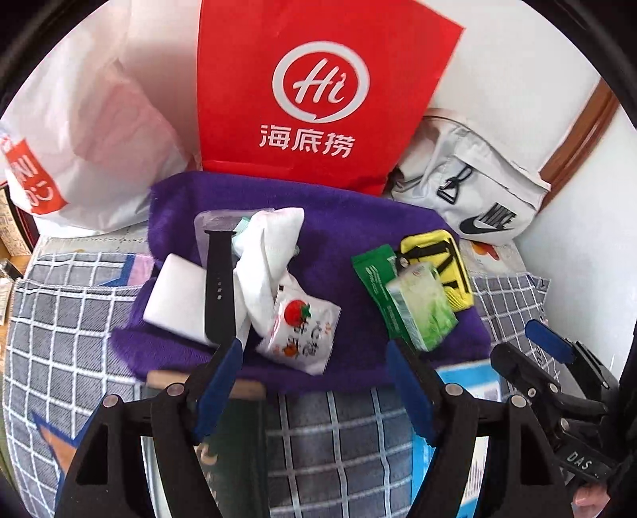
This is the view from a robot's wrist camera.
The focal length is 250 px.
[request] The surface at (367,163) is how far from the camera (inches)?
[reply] 9.9 inches
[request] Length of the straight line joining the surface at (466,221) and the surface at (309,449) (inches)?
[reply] 14.1 inches
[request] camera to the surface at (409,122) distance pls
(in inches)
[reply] 8.0 inches
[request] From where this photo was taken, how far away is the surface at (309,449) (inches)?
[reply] 6.6 inches
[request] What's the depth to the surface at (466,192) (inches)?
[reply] 10.9 inches
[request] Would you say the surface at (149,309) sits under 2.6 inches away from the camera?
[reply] no
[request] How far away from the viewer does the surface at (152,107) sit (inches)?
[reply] 6.2 inches
